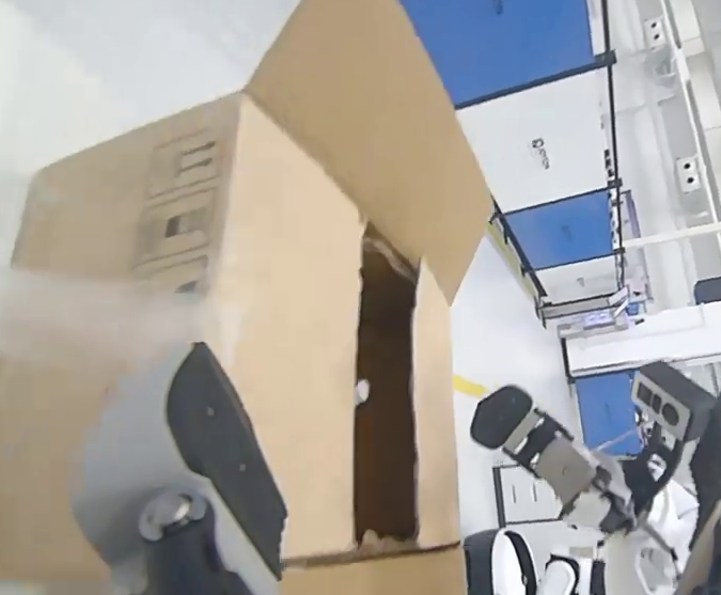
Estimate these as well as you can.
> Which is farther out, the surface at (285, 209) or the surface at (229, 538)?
The surface at (285, 209).
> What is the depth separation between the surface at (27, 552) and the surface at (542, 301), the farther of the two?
5.808 meters.
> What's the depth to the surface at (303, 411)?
0.271 meters.
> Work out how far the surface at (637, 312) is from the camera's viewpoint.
6.158 meters.
